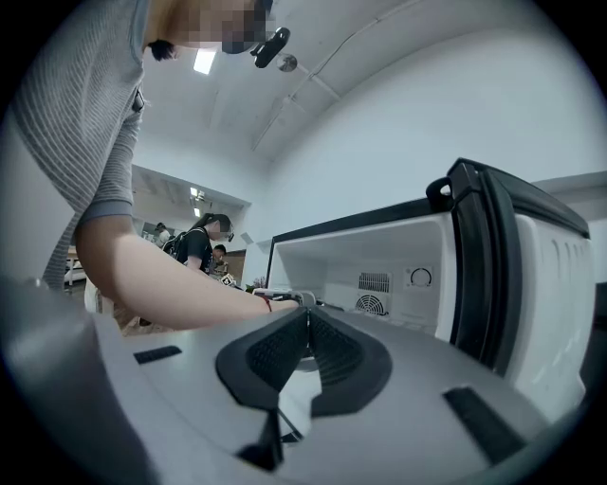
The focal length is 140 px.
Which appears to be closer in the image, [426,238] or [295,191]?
[426,238]

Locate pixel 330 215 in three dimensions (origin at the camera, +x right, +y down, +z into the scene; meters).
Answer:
(0.171, -0.170, 1.043)

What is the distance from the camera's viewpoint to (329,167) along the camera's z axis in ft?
3.811

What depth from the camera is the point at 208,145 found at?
1.766 m

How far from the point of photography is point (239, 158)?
209.6 centimetres

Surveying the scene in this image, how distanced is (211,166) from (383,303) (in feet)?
8.448

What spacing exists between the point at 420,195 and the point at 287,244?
0.673 m

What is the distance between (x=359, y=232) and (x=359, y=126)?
1.234 metres

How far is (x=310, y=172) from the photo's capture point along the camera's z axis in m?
1.374

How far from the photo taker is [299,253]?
38.9 centimetres

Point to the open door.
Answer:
(494, 274)

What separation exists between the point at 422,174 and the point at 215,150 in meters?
2.648

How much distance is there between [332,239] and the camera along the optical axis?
0.250m

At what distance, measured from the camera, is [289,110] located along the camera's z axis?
1.511 meters

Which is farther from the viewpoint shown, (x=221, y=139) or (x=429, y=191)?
(x=221, y=139)

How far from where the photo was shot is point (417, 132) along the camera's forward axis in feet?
1.930

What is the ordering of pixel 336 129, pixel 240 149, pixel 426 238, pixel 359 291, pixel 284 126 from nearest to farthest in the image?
pixel 426 238, pixel 359 291, pixel 336 129, pixel 284 126, pixel 240 149

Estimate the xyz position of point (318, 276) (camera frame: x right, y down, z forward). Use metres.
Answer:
(0.036, 0.125, 0.462)
